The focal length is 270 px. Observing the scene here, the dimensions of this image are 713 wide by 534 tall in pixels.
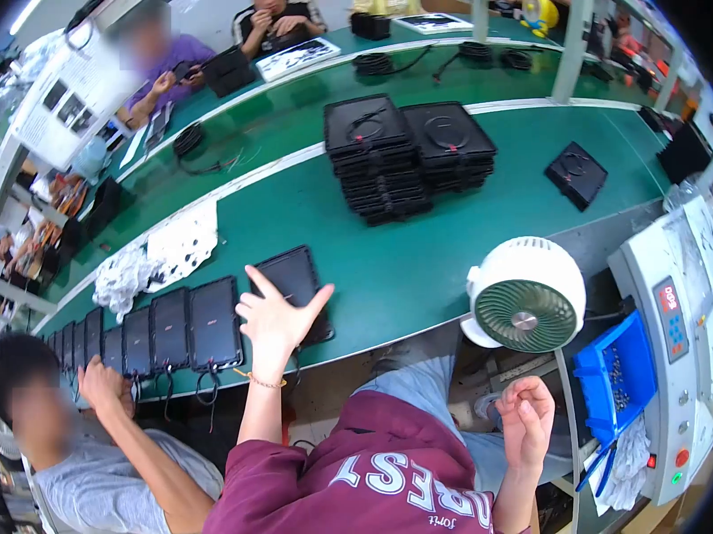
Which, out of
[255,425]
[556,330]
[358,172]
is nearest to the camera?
[556,330]

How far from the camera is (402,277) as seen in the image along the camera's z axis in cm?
43.3

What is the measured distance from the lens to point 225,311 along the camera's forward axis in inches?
17.44

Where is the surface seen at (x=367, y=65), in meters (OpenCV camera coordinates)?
(0.046, -0.623, 0.677)

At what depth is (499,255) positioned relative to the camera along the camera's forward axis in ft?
0.95

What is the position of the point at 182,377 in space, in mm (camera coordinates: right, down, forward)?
(-328, 206, 410)

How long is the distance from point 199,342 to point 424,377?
0.44 metres

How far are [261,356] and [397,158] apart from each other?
325 mm

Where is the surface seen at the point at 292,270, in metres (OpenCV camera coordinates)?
(-0.107, 0.006, 0.450)

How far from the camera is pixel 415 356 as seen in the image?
0.56m

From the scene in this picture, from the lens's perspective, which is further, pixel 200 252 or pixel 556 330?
pixel 200 252

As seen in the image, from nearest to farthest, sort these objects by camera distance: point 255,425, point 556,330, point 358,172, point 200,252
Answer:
point 556,330 → point 255,425 → point 358,172 → point 200,252

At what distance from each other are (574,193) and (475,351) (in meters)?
0.81

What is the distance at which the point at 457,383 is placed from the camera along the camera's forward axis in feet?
3.46

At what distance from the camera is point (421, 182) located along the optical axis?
384mm

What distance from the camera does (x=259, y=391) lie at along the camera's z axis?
11.82 inches

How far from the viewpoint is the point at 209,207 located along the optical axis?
0.56 meters

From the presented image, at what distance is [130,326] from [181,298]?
0.20 m

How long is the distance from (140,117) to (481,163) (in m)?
1.54

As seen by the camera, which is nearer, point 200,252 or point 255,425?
point 255,425

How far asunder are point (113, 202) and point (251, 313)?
92.6cm

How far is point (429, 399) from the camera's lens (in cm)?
48.4
